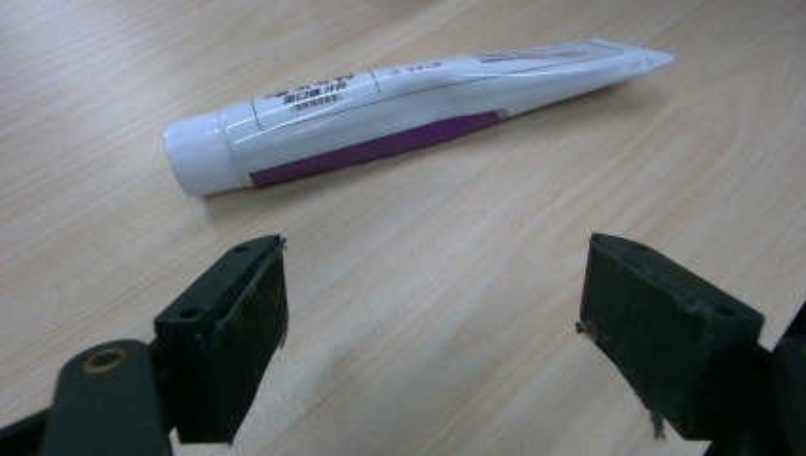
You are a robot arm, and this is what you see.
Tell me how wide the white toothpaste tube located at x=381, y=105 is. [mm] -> Roughly 31 mm.
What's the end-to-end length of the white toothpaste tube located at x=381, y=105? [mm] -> Roughly 190 mm.
